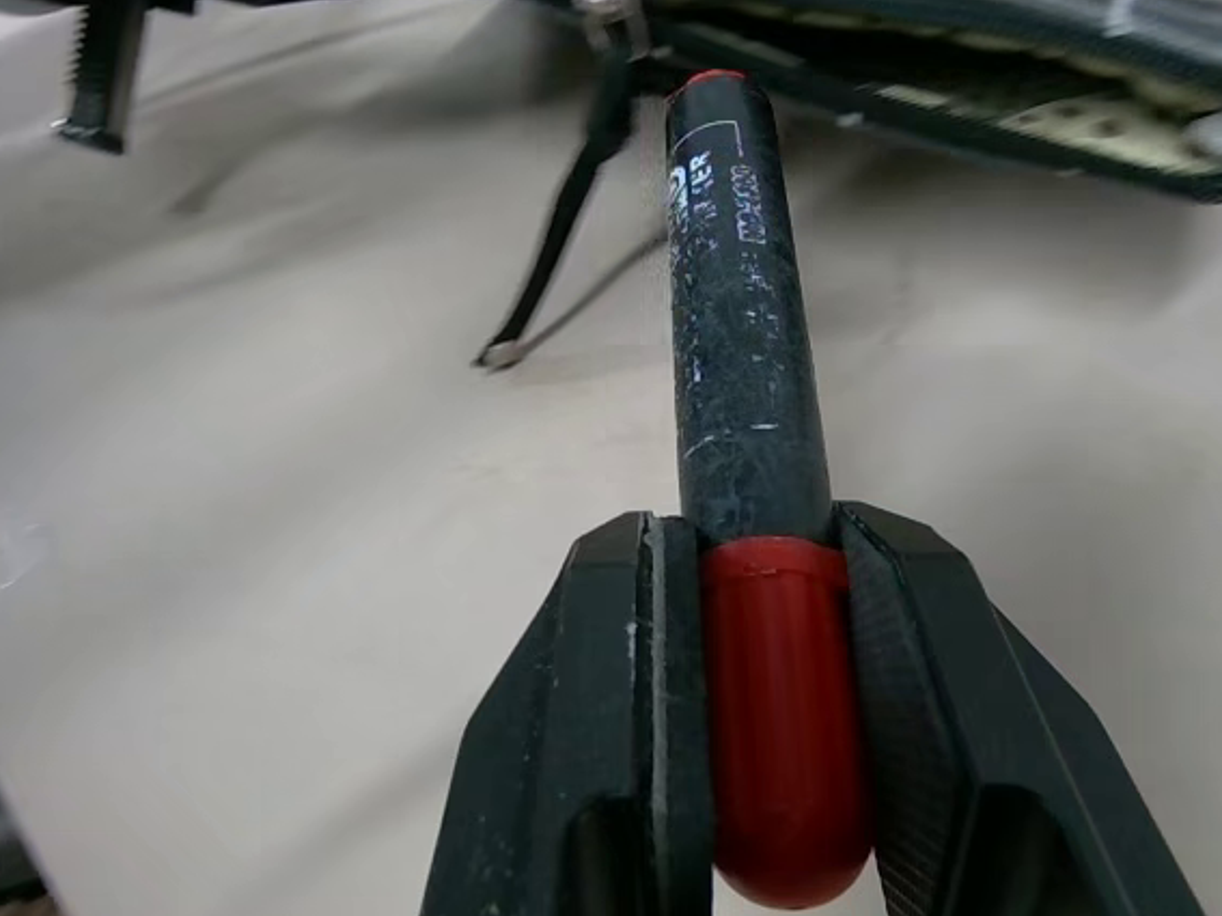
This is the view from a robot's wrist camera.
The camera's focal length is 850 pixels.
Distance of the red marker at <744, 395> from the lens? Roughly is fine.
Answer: 0.10 metres
